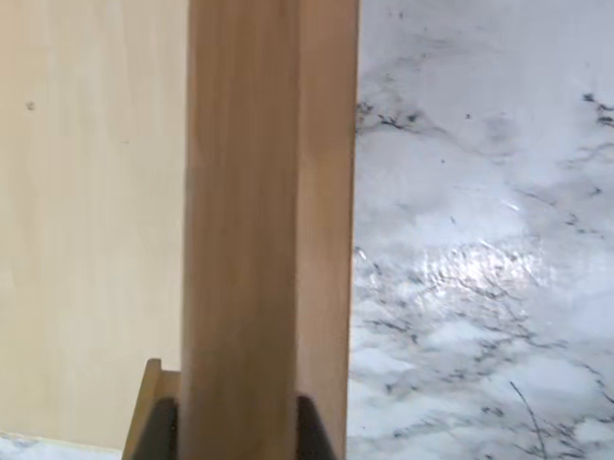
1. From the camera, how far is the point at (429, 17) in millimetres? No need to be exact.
~250 mm
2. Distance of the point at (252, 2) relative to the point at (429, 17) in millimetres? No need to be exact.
~200 mm
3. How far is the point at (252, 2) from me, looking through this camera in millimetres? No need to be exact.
~66 mm
